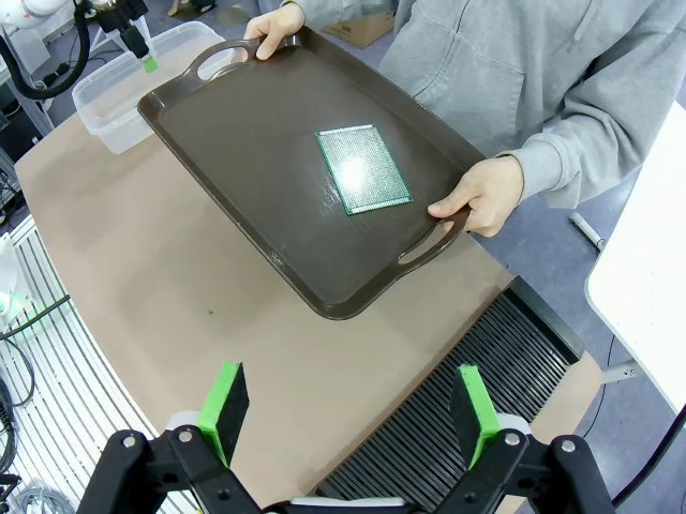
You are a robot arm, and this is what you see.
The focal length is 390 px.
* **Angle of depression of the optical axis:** 66°
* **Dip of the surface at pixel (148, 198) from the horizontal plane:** 0°
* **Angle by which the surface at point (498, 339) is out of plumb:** 89°
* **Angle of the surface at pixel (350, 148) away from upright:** 87°
